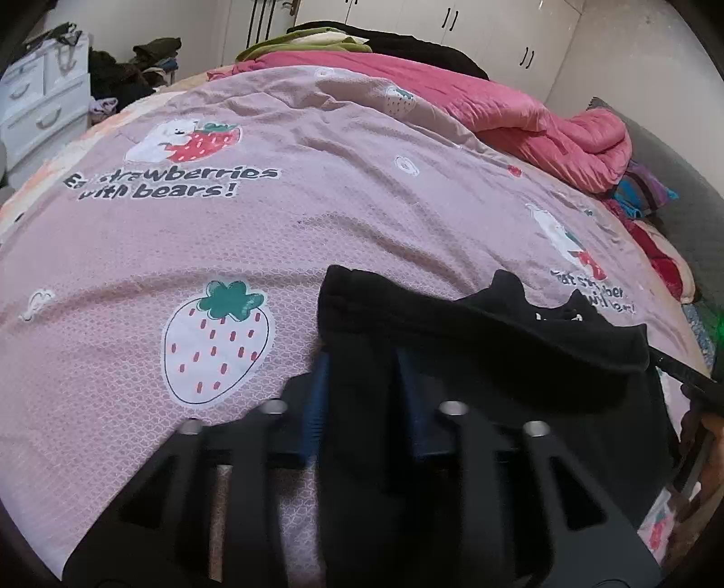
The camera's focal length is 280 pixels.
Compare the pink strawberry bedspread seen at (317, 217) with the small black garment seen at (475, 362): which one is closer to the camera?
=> The small black garment.
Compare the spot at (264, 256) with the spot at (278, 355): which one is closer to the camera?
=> The spot at (278, 355).
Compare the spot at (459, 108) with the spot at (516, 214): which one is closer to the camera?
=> The spot at (516, 214).
